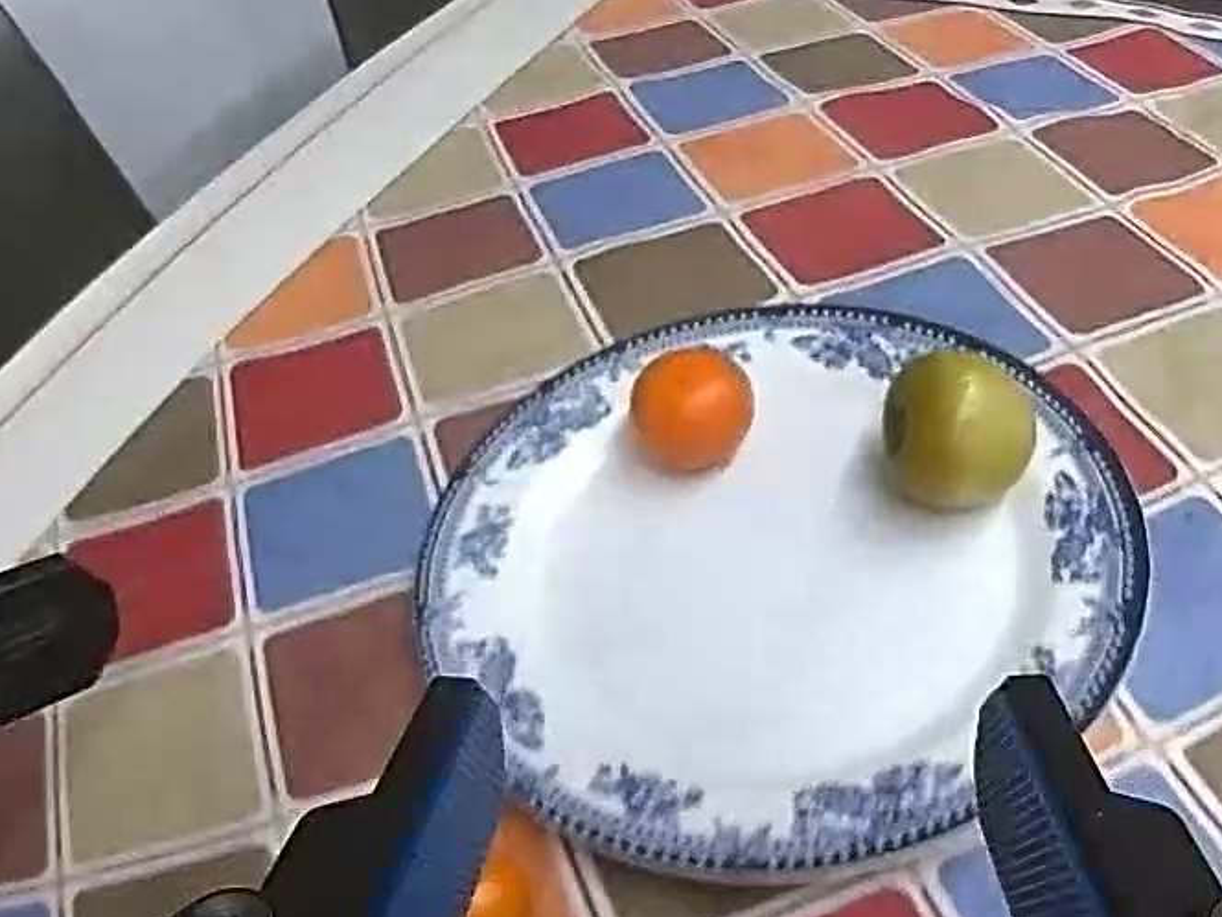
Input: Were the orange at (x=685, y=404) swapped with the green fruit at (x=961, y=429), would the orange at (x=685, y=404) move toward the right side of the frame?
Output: Yes
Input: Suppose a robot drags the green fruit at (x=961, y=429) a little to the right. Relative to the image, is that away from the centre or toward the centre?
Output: Away from the centre
